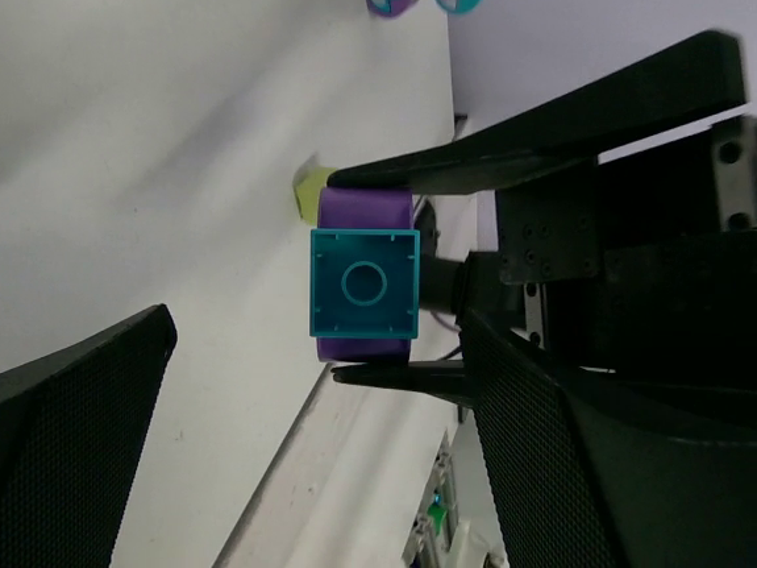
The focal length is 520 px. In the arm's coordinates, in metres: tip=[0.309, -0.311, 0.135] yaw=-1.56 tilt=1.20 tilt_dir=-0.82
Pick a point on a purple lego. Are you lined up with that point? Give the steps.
Purple lego: at (349, 208)
Spot straight below the gripper: (313, 316)
Offset right in the picture ≈ 0.021 m
Offset up in the picture ≈ 0.030 m
Picture right, in the arm's axes = (cos(yaw), sin(yaw)) = (cos(-1.56), sin(-1.56)) = (0.011, -1.000)
Picture up, in the arm's axes = (-sin(yaw), cos(yaw)) = (1.000, 0.011)
Move = offset right × picture right + offset up × picture up = 0.021 × (0.011, -1.000) + 0.030 × (1.000, 0.011) = (0.030, -0.021) m
Target = tip + move = (0.309, -0.311) + (0.030, -0.021) = (0.339, -0.332) m
Distance to move = √(0.030² + (-0.021)²) = 0.037 m
Lined up (within 0.02 m)? 0.037 ≥ 0.02, so no
